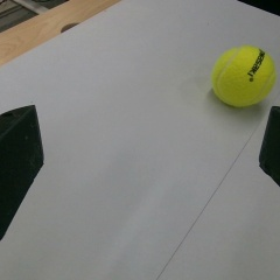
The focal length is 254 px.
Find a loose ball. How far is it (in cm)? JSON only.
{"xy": [243, 76], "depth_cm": 25.7}
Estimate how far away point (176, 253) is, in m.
0.201
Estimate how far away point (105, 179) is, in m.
0.236
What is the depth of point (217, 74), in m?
0.276
